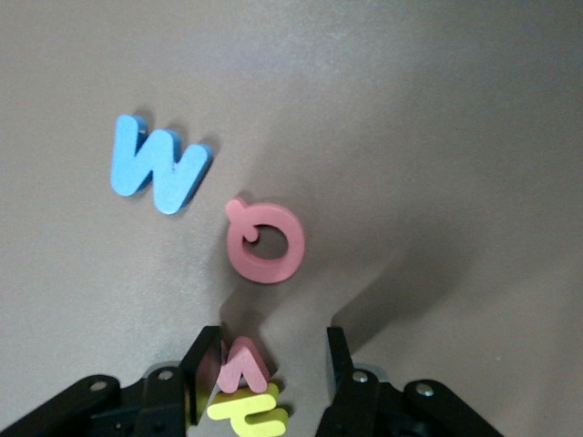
To center on the small red lowercase letter seen at (240,362), the arm must translate left.
From the lens, the small red lowercase letter seen at (240,362) is about 15.3 centimeters away.
